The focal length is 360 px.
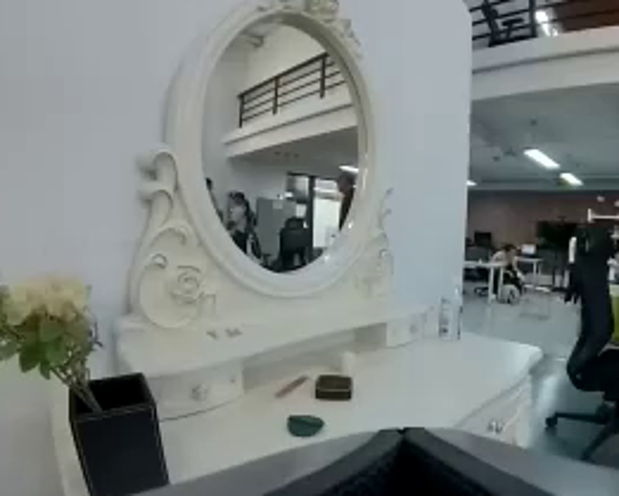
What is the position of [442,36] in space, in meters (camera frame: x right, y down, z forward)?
(0.470, -0.810, 1.182)

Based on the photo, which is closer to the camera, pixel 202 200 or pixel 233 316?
pixel 202 200

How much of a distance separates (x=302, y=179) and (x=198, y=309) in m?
0.387

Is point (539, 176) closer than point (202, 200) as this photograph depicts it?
No

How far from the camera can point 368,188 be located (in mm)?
933

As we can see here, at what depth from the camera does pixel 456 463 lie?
75 millimetres

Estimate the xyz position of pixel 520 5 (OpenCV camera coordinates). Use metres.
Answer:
(2.023, -2.530, 2.844)

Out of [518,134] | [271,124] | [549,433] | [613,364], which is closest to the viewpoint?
[271,124]

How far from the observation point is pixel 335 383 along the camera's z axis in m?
0.629

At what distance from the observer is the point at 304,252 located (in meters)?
0.853

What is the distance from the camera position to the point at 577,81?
228.4 cm

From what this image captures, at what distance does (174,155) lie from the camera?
0.607 meters

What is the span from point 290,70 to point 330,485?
34.05 inches

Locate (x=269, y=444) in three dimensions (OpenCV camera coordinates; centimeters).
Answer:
(-6.4, 27.3, 47.0)

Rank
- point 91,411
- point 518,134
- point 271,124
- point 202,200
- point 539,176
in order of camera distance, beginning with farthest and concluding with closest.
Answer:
point 539,176, point 518,134, point 271,124, point 202,200, point 91,411

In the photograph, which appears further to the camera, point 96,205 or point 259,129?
point 259,129

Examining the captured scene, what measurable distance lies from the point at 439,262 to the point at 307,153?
674mm

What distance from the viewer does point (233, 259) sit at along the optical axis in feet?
2.299

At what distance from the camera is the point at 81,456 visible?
31.6 centimetres

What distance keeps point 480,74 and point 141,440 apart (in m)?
3.711

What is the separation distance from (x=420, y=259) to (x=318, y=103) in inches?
23.69

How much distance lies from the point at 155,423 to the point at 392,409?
376 millimetres

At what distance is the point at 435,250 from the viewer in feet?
3.979
